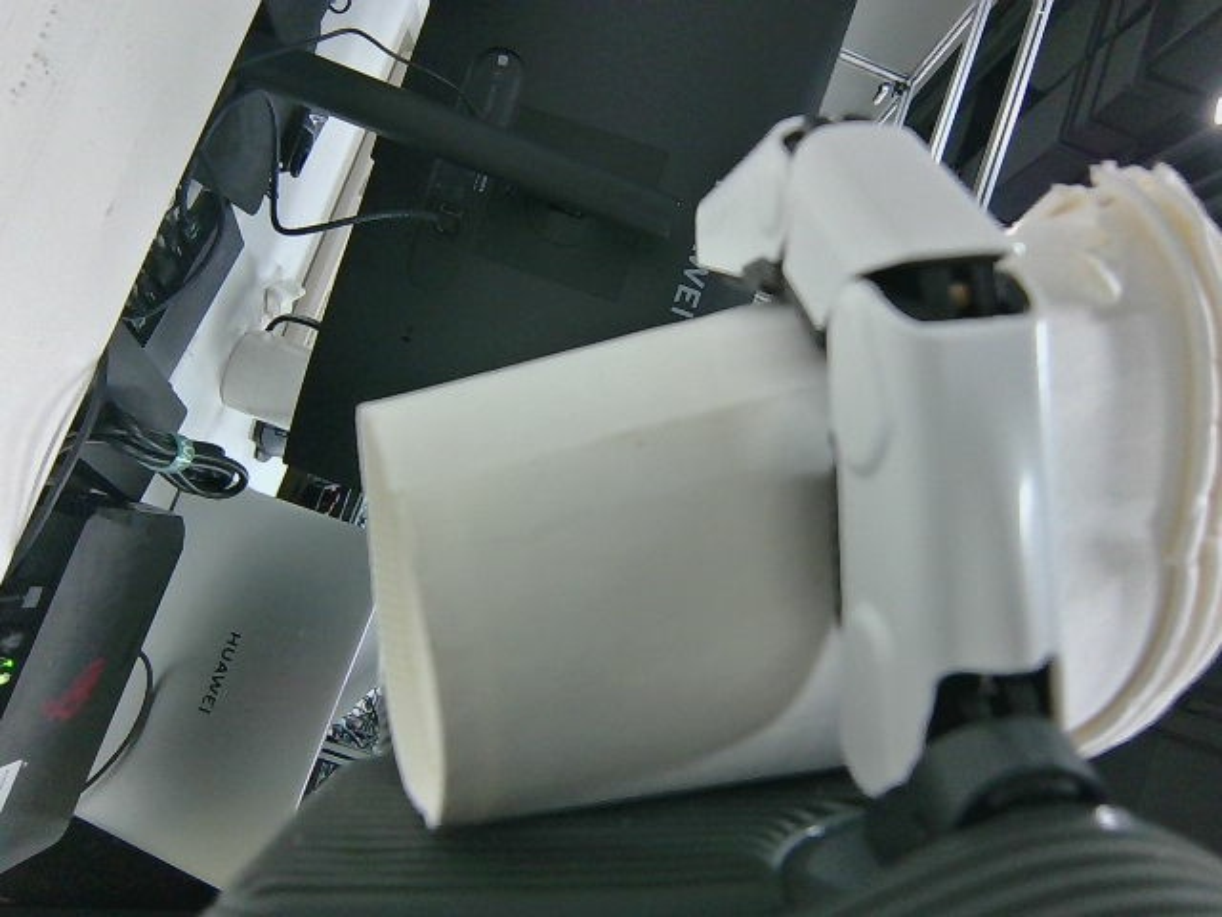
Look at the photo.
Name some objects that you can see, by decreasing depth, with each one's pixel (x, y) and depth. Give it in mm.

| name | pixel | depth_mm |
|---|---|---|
| white cylindrical container | [264, 373] | 821 |
| silver Huawei laptop | [254, 644] | 762 |
| black Huawei monitor | [665, 98] | 672 |
| black cable | [201, 469] | 621 |
| black cable | [56, 484] | 441 |

